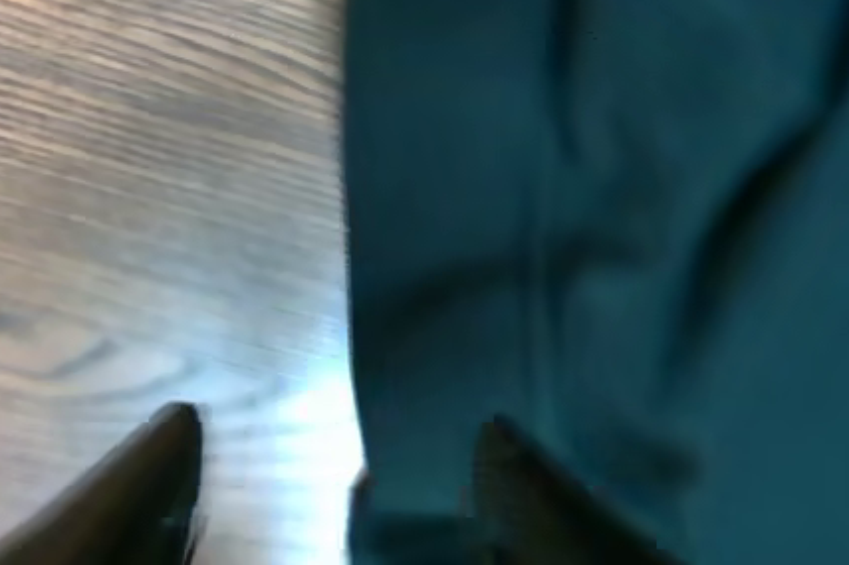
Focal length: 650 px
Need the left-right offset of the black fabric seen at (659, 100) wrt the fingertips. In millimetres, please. right: 92 mm
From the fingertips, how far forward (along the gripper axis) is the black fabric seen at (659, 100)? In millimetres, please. roughly 110 mm
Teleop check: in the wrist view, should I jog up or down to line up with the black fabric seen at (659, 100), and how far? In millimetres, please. up: 19 mm
